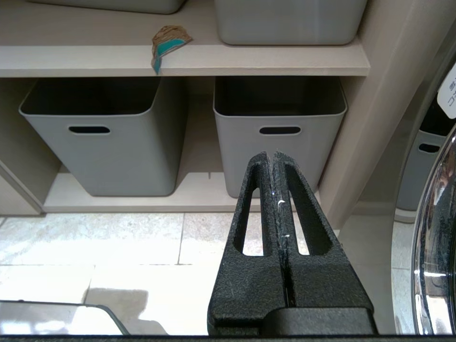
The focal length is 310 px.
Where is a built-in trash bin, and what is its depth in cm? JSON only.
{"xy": [292, 117], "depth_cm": 57.3}
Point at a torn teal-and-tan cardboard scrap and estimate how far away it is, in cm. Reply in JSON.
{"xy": [171, 37], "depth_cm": 49.6}
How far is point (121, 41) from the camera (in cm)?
53.1
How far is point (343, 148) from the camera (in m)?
0.63
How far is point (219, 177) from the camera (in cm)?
86.2
